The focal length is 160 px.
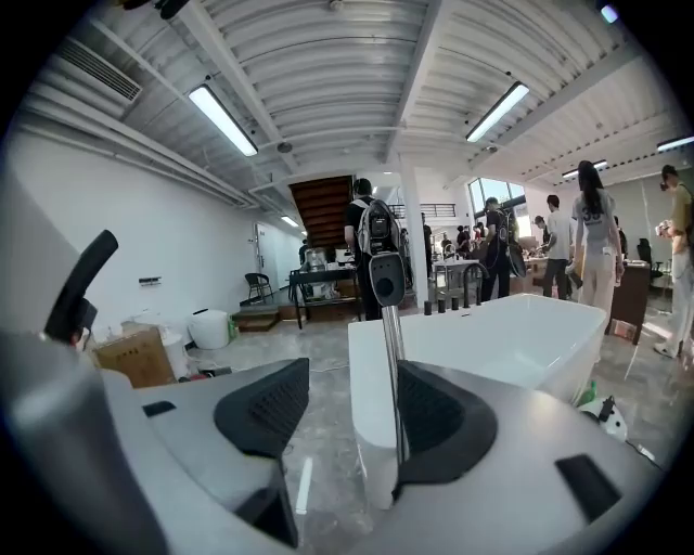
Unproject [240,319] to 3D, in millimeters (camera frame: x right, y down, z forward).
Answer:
(-2011, 746, 2666)

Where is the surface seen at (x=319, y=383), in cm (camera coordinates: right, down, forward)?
(-24.0, 84.5, 118.6)

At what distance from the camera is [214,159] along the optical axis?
5.979 feet

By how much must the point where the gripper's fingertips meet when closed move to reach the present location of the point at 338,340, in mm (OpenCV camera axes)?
(-117, 710, 1834)

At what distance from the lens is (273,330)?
2.45 meters

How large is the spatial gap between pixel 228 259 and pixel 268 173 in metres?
1.86

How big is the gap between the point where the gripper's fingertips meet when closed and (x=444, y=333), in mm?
770

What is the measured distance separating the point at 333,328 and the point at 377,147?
3.11 metres

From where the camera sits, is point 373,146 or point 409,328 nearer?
point 409,328

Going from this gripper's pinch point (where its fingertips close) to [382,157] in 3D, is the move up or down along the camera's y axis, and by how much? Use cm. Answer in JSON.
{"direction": "up", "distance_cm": 227.5}

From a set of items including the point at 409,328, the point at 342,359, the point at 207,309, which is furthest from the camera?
the point at 207,309

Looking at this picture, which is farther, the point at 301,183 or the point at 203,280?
the point at 301,183

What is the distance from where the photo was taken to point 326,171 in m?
2.61

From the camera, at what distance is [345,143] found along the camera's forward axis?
2.22 meters

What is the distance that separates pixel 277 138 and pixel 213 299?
8.956ft

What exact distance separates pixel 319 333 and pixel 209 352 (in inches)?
60.39

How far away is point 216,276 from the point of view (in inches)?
98.08

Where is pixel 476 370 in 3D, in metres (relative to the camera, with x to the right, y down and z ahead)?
(0.407, 0.292, 0.405)

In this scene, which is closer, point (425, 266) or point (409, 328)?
point (409, 328)

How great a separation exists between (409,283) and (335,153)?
9.164 ft

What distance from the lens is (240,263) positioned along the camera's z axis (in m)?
3.24

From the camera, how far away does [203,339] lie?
172.3cm

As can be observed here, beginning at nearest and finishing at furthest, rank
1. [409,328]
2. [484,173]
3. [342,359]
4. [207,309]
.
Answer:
[409,328], [342,359], [207,309], [484,173]

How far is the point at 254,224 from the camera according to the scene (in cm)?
383.8

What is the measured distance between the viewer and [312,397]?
1.03 meters

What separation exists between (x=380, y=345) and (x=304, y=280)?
73.69 inches

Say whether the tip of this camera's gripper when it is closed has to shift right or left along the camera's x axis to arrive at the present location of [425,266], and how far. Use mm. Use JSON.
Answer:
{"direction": "right", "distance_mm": 1359}
